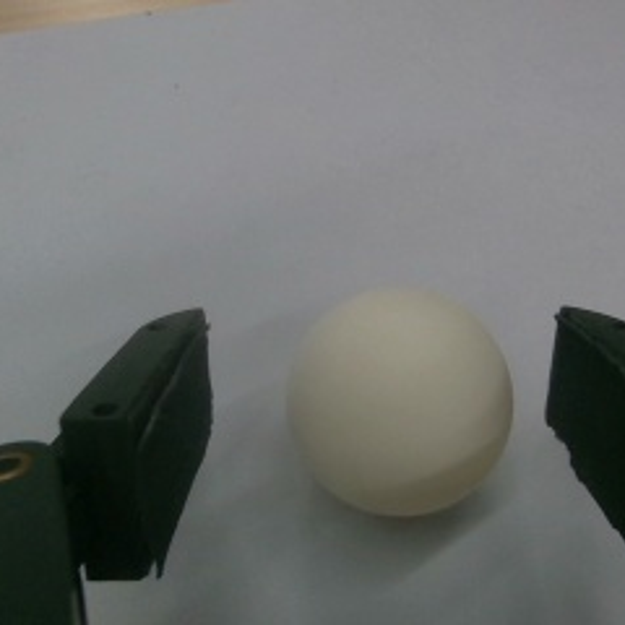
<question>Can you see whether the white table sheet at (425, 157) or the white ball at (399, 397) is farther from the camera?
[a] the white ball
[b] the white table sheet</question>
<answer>b</answer>
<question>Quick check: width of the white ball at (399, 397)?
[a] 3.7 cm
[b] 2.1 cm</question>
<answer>a</answer>
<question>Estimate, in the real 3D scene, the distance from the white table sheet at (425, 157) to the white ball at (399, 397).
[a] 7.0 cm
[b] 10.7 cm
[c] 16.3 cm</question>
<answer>b</answer>
